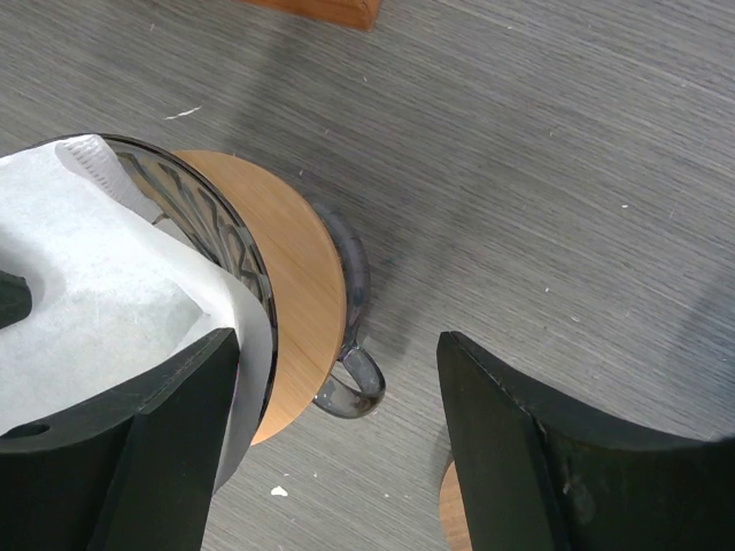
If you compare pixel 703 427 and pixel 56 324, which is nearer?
pixel 56 324

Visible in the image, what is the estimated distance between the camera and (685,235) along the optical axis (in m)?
0.261

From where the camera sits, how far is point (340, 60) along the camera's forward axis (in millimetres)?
280

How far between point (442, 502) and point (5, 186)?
0.243 metres

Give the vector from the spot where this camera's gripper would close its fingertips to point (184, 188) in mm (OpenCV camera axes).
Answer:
(-39, -43, -18)

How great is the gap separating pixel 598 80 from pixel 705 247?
0.332 ft

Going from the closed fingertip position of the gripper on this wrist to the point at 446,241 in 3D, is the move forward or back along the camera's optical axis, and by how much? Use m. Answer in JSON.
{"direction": "forward", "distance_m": 0.131}

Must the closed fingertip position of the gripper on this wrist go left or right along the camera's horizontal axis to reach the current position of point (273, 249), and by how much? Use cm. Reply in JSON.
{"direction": "left", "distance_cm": 2.5}

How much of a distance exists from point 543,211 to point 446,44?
0.343 ft

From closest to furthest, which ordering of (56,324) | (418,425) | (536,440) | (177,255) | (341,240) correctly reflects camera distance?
(536,440), (177,255), (56,324), (341,240), (418,425)

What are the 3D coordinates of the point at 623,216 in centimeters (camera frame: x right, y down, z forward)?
(13.3, -3.1, 26.5)

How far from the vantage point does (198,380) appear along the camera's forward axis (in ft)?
0.355

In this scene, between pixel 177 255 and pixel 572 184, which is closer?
pixel 177 255

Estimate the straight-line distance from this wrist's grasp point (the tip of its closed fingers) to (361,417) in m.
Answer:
0.160

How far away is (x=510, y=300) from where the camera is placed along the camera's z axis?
277mm

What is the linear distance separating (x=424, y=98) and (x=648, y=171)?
0.122 metres

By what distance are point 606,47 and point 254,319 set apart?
9.45 inches

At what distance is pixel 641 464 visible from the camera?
0.051 m

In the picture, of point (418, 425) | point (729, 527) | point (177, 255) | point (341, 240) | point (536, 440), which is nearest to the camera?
point (729, 527)

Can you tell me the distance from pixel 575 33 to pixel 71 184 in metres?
0.253

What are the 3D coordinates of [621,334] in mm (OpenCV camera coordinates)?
(135, 32, 269)

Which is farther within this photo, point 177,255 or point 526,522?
point 177,255

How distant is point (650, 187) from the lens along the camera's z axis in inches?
10.30

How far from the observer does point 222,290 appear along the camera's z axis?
4.56 inches

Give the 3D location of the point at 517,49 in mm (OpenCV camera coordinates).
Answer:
(79, -119, 266)

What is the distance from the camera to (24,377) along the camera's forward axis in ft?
0.458

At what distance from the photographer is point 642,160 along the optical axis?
0.856ft
